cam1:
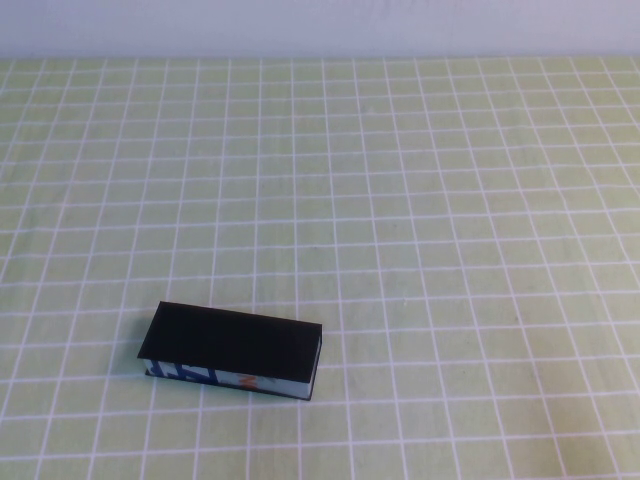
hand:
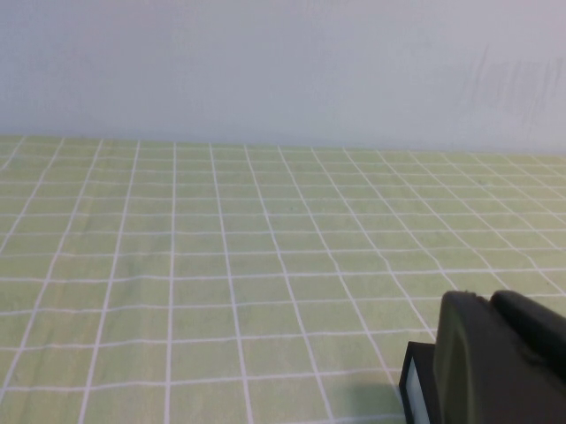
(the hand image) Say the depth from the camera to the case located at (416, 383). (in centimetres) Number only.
32.5
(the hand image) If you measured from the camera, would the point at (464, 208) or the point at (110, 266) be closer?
point at (110, 266)
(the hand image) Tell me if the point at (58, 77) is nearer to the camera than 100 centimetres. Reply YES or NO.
YES.
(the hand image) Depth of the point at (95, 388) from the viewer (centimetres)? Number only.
34.7
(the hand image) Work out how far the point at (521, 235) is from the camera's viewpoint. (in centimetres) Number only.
59.4
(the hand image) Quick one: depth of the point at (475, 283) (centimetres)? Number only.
49.6
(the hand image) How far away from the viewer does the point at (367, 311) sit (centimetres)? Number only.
44.4
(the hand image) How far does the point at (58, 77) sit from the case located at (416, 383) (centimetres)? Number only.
59.1
